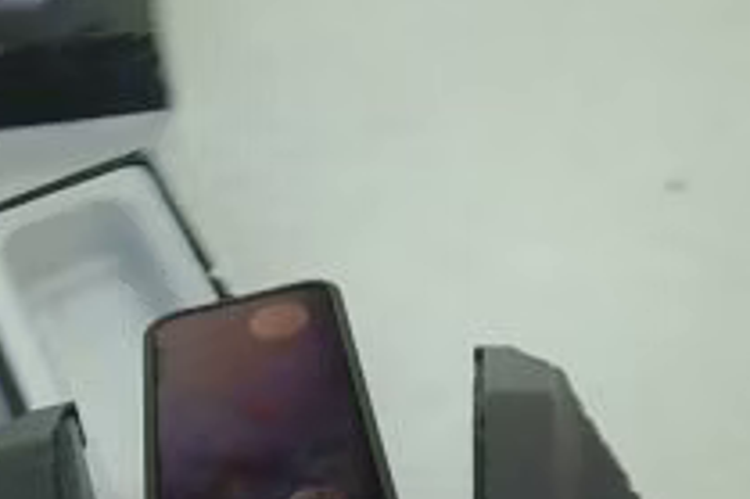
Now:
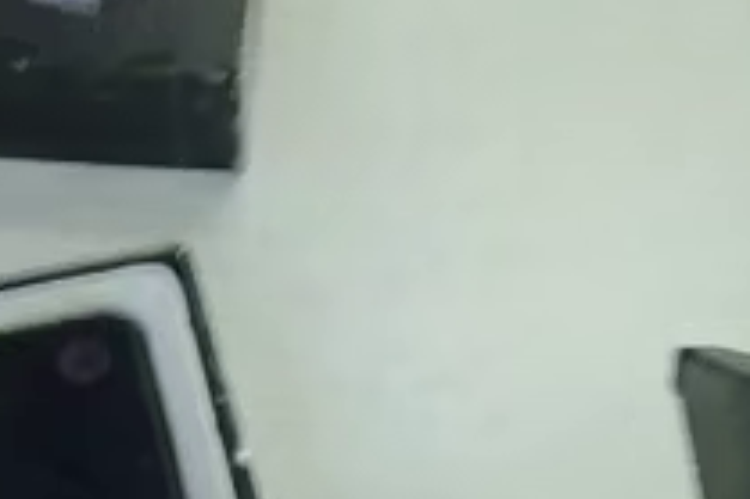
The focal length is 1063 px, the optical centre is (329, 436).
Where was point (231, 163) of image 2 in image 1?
[165, 103]
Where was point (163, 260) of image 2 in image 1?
[134, 162]
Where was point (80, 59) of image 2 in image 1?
[43, 37]
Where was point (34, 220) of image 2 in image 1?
[28, 168]
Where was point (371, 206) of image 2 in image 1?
[272, 114]
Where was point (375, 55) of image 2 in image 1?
[254, 10]
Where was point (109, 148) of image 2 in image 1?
[73, 106]
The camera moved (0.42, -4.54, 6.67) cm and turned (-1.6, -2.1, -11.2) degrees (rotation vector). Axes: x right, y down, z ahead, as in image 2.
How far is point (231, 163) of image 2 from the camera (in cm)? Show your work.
In image 1: (165, 103)
Lens distortion: small
Corrected for the turn = (165, 103) rotated by (1.6, 2.1, 11.2) degrees = (274, 50)
Parallax in y = 50 - 163 = -113 px
Pixels from centre = 50 - 436 = -386 px
Depth = (focal length × move down - pixels from centre × move ahead) / parallax = (1063 × (-4.54) - (-386) × 6.67) / (-113) = (-4826.02 - (-2574.62)) / (-113) = -2251.4 / (-113) = 19.9 cm
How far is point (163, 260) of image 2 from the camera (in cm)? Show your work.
In image 1: (134, 162)
Lens distortion: small
Corrected for the turn = (134, 162) rotated by (1.6, 2.1, 11.2) degrees = (232, 103)
Parallax in y = 103 - 260 = -157 px
Pixels from centre = 103 - 436 = -333 px
Depth = (focal length × move down - pixels from centre × move ahead) / parallax = (1063 × (-4.54) - (-333) × 6.67) / (-157) = (-4826.02 - (-2221.11)) / (-157) = -2604.91 / (-157) = 16.6 cm
